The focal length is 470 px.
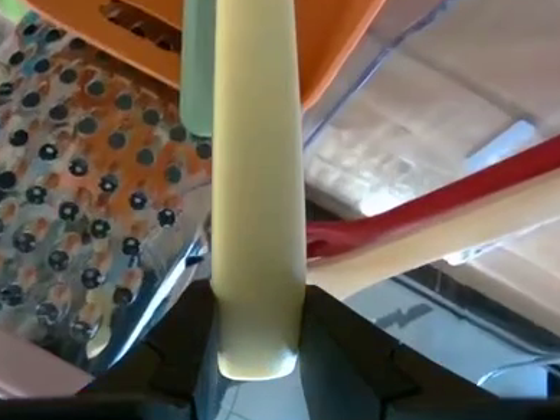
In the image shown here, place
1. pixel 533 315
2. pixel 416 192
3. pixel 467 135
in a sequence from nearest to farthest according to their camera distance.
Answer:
pixel 467 135 < pixel 416 192 < pixel 533 315

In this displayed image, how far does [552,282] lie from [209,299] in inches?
12.08

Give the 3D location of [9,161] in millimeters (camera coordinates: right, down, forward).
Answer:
(-101, -18, 162)

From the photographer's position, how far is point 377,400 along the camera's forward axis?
0.07 metres

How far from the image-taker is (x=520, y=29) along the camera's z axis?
0.21 metres

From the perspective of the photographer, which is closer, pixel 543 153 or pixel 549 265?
pixel 543 153

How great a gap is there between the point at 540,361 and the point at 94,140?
0.38m

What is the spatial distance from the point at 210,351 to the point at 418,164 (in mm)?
231

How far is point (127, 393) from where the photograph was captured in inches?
2.22

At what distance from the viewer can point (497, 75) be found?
9.05 inches

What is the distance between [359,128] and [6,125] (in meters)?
0.19

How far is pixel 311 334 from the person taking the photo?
0.09m

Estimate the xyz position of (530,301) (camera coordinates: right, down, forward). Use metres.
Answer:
(0.175, 0.065, 0.355)

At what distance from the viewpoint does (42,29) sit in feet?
0.63

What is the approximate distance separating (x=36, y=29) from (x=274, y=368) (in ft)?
0.59

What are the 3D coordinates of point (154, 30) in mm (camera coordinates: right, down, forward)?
(-52, -73, 187)

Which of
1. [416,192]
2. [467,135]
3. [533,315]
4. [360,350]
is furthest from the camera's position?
[533,315]

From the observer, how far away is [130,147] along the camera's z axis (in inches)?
7.06

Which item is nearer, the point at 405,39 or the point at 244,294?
the point at 244,294

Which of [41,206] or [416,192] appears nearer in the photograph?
[41,206]

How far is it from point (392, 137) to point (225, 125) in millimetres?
202

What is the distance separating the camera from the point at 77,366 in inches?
5.65

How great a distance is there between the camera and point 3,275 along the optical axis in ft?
0.47
